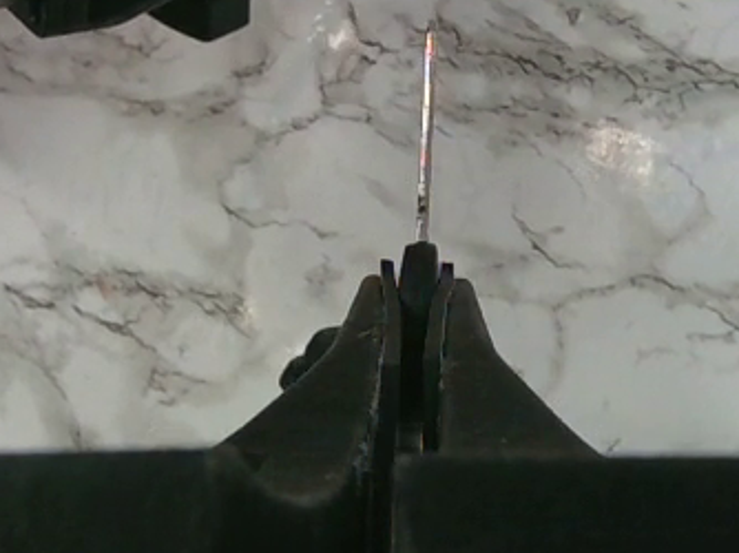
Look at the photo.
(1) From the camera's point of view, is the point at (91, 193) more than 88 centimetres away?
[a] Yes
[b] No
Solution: [b] No
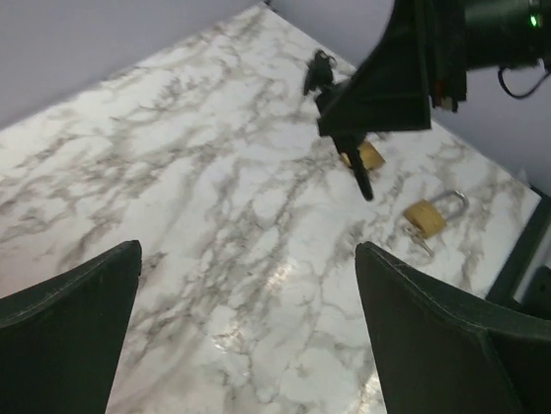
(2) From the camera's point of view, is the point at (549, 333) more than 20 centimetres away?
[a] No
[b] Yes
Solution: [a] No
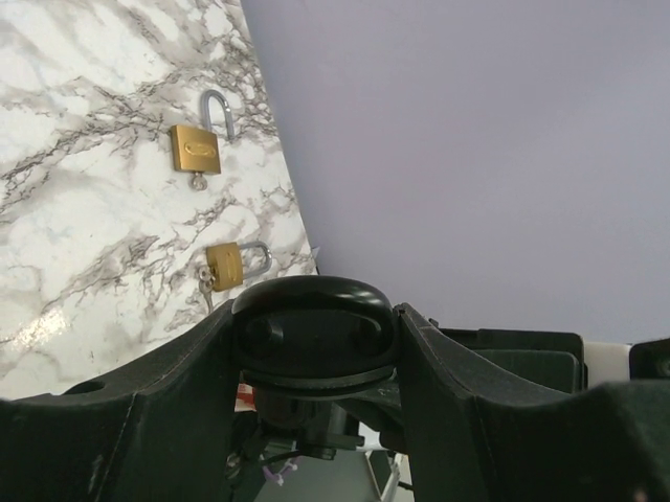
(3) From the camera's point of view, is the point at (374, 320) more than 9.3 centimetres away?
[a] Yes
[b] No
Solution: [a] Yes
